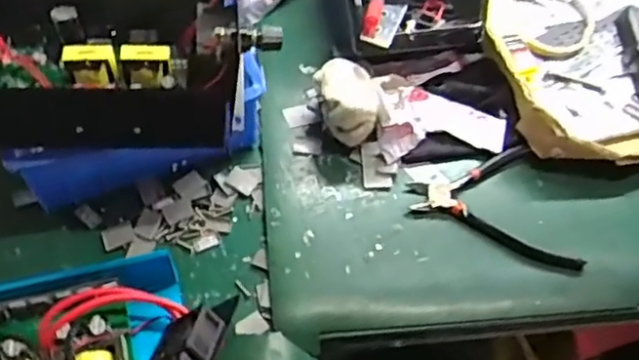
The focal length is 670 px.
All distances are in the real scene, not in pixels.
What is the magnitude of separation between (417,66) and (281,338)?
0.304 metres

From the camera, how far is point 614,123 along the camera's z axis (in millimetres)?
576

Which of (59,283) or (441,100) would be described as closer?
(59,283)

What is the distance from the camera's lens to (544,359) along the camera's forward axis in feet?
3.438

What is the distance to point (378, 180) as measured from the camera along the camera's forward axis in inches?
22.34

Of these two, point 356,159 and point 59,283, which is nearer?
point 59,283

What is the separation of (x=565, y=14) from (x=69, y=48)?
43.7cm

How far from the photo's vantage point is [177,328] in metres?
0.437

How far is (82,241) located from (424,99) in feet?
1.018

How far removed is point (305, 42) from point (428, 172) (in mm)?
183

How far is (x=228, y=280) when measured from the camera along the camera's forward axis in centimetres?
51.5

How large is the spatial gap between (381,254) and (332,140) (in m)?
0.117

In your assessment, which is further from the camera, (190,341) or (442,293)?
(442,293)

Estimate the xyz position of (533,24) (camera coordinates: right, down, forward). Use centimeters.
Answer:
(19.7, -14.3, 62.7)

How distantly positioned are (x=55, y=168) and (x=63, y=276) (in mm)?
81

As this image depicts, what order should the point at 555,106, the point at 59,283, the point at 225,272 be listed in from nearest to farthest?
1. the point at 59,283
2. the point at 225,272
3. the point at 555,106

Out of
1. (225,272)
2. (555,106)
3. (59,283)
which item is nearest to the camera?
(59,283)

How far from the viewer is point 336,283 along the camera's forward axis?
20.08 inches

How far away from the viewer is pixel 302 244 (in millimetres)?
525

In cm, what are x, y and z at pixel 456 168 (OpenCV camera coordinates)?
(11.7, -1.0, 57.7)

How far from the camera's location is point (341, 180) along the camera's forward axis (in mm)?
565

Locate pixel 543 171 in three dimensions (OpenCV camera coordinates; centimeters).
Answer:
(19.1, -0.7, 57.4)

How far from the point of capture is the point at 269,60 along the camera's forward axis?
2.116 feet
